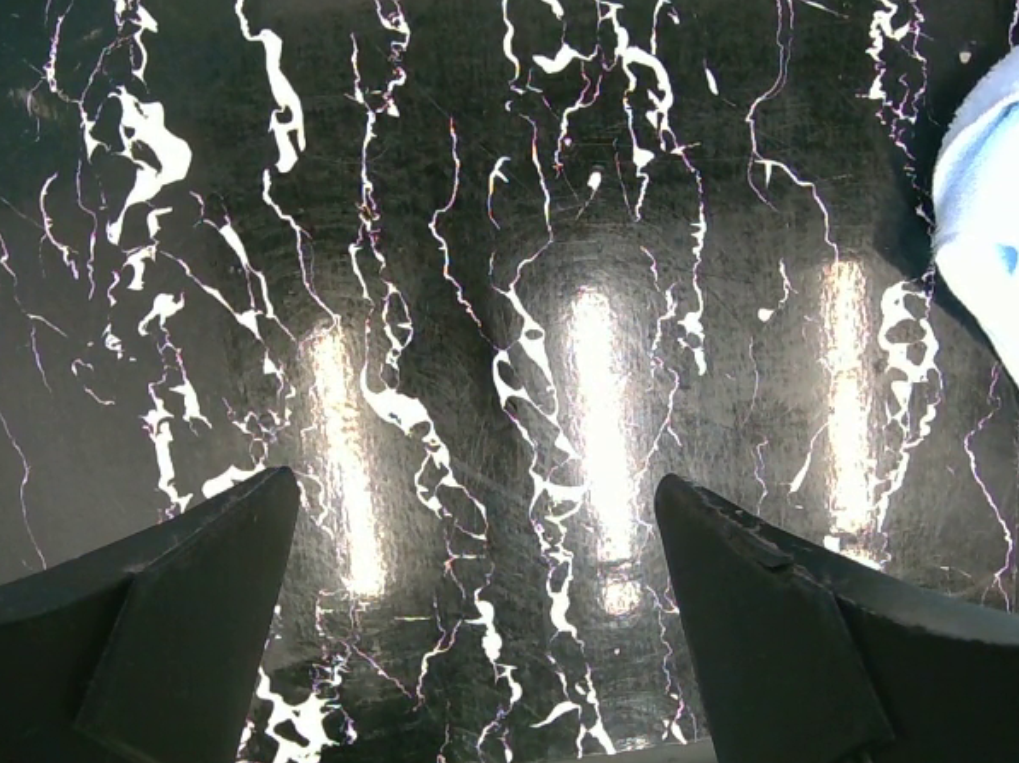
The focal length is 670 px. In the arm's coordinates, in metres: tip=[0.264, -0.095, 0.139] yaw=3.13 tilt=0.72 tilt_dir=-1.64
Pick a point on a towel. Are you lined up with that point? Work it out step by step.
Towel: pixel (982, 173)
Spot straight below the gripper: (466, 402)
Error right in the picture ≈ 0.196 m
Error up in the picture ≈ 0.093 m
Picture right, in the arm's axes = (cos(yaw), sin(yaw)) = (cos(3.13), sin(3.13)) = (-1.000, 0.012)
Picture up, in the arm's axes = (-sin(yaw), cos(yaw)) = (-0.012, -1.000)
Move = error right · picture right + error up · picture up = 0.196 · (-1.000, 0.012) + 0.093 · (-0.012, -1.000) = (-0.197, -0.091) m
Goal = tip + move = (0.264, -0.095) + (-0.197, -0.091) = (0.067, -0.186) m
Length of the move = √((-0.197)² + (-0.091)²) = 0.217 m
Lined up (within 0.02 m)? 0.217 ≥ 0.02, so no
